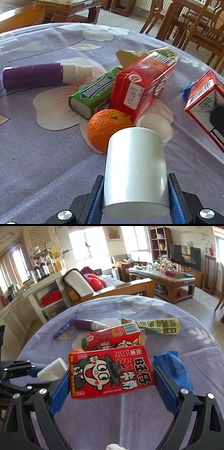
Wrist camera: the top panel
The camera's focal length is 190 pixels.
- How long is the white paper cup near [136, 171], measured along its longest visible side (cm)?
- 5.7 cm
- How far is the green carton near [92, 94] to the purple tube near [34, 76] (cm)?
- 7.3 cm
- Need the closer of the white paper cup near [136, 171] and the purple tube near [34, 76] to the camera.
- the white paper cup
- How far is the white paper cup near [136, 171] located from the flat white disc near [156, 119] (cm)?
- 11.9 cm
